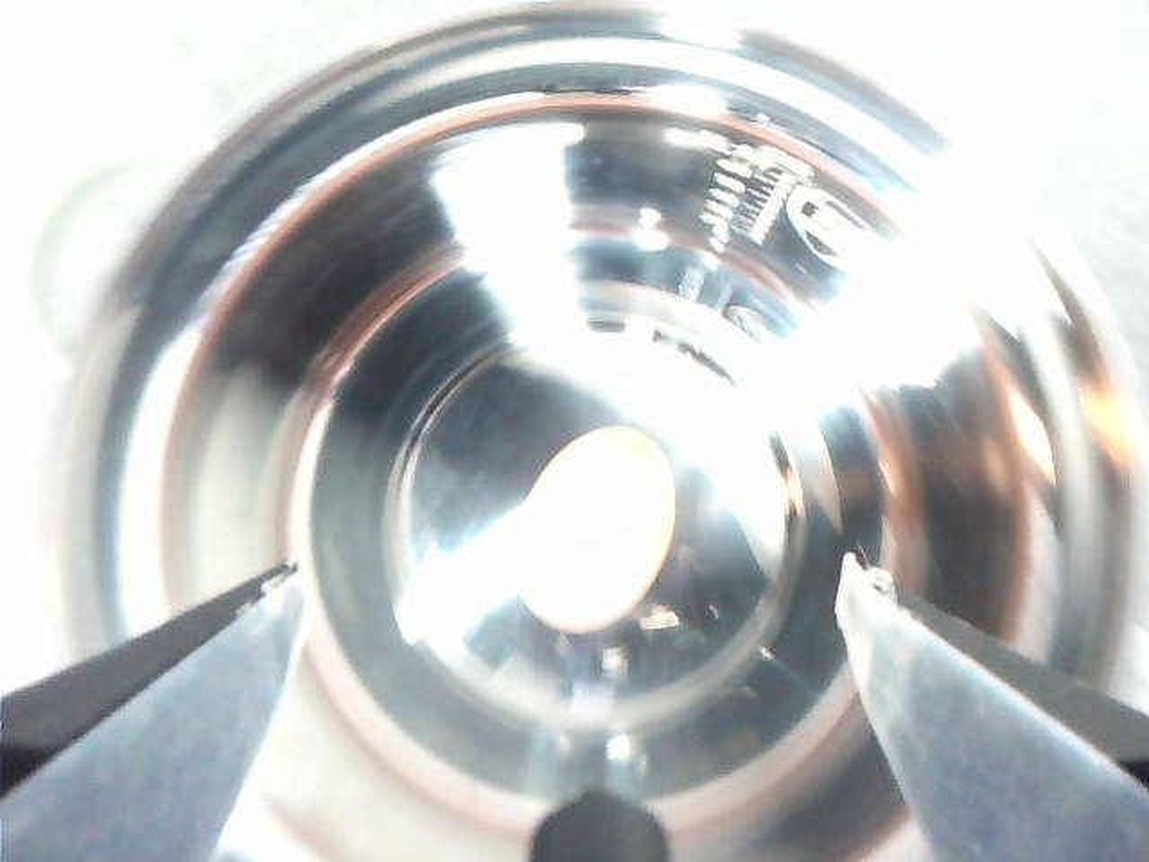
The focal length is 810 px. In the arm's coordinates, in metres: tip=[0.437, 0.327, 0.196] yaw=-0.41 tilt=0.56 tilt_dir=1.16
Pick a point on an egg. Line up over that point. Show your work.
Egg: pixel (602, 527)
Going straight down, the gripper lands at: (585, 585)
Offset right in the picture ≈ 0.006 m
Offset up in the picture ≈ 0.020 m
Picture right, in the arm's axes = (cos(yaw), sin(yaw)) = (cos(-0.41), sin(-0.41)) = (0.917, -0.399)
Picture up, in the arm's axes = (-sin(yaw), cos(yaw)) = (0.399, 0.917)
Move = offset right × picture right + offset up × picture up = 0.006 × (0.917, -0.399) + 0.020 × (0.399, 0.917) = (0.013, 0.016) m
New position = tip + move = (0.437, 0.327) + (0.013, 0.016) = (0.450, 0.343) m
Length of the move = √(0.013² + 0.016²) = 0.021 m
Lined up before the move (within 0.02 m)? 0.021 ≥ 0.02, so no
